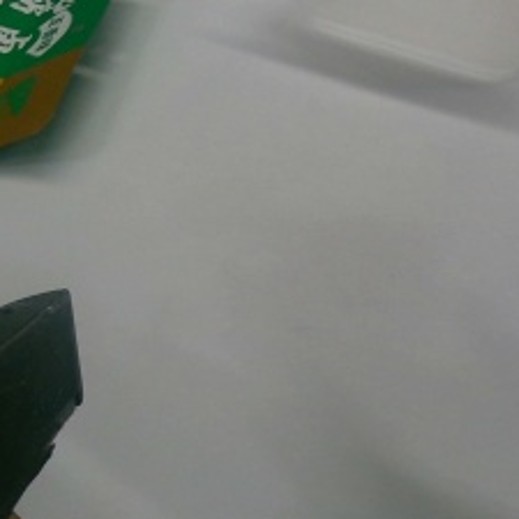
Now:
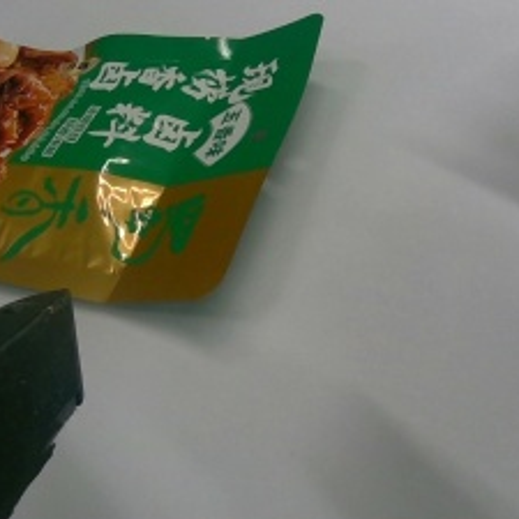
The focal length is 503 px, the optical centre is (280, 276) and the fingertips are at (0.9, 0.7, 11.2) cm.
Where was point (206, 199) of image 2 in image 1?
[36, 79]
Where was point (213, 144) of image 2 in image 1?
[41, 42]
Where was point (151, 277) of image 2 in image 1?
out of view
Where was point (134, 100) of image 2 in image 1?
out of view
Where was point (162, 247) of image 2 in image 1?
[3, 118]
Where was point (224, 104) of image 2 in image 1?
[50, 15]
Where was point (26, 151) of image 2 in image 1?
out of view
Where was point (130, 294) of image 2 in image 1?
out of view
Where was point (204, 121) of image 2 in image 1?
[34, 28]
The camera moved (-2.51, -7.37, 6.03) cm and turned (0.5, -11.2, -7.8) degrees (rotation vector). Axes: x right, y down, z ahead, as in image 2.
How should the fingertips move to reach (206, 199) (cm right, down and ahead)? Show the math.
Same point in image 1: (36, 79)
Lens distortion: small
Corrected for the turn = (36, 79) rotated by (-0.5, 11.2, 7.8) degrees = (174, 74)
Parallax in y = 74 - 199 = -125 px
Pixels from centre = 74 - 276 = -202 px
Depth = (focal length * move down - pixels from centre * move ahead) / parallax = (503 * (-7.37) - (-202) * 6.03) / (-125) = (-3707.11 - (-1218.06)) / (-125) = -2489.05 / (-125) = 19.9 cm
Right of the camera = (x - centre x) * depth / focal length = (206 - 280) * 19.9 / 503 = -2.9 cm
Down from the camera = (y - centre y) * depth / focal length = (199 - 276) * 19.9 / 503 = -3.0 cm
Offset = (right, down, depth) - fingertips = (-2.9, -3.0, 19.9) - (0.9, 0.7, 11.2) = (-3.8, -3.7, 8.7) cm
Between the fingers? no
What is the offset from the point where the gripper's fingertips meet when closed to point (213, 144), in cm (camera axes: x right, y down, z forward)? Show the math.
Same point in image 1: (41, 42)
Lens distortion: small
Corrected for the turn = (41, 42) rotated by (-0.5, 11.2, 7.8) degrees = (183, 40)
Parallax in y = 40 - 144 = -104 px
Pixels from centre = 40 - 276 = -236 px
Depth = (focal length * move down - pixels from centre * move ahead) / parallax = (503 * (-7.37) - (-236) * 6.03) / (-104) = (-3707.11 - (-1423.08)) / (-104) = -2284.03 / (-104) = 22.0 cm
Right of the camera = (x - centre x) * depth / focal length = (213 - 280) * 22.0 / 503 = -2.9 cm
Down from the camera = (y - centre y) * depth / focal length = (144 - 276) * 22.0 / 503 = -5.8 cm
Offset = (right, down, depth) - fingertips = (-2.9, -5.8, 22.0) - (0.9, 0.7, 11.2) = (-3.8, -6.5, 10.8) cm
Between the fingers? no
